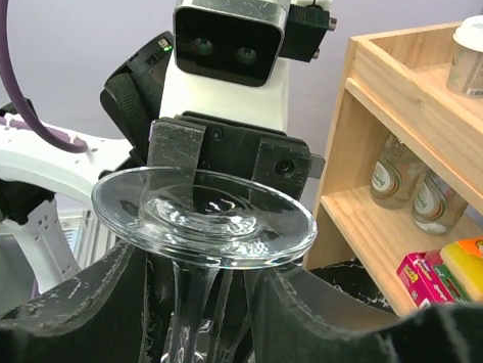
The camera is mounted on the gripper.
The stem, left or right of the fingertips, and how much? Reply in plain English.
Looks like 0.1 cm to the left.

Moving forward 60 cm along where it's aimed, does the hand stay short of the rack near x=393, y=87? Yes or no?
no

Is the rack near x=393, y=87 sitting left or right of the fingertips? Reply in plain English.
I'd say right.

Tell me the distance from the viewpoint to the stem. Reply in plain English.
Maybe 13.5 cm.

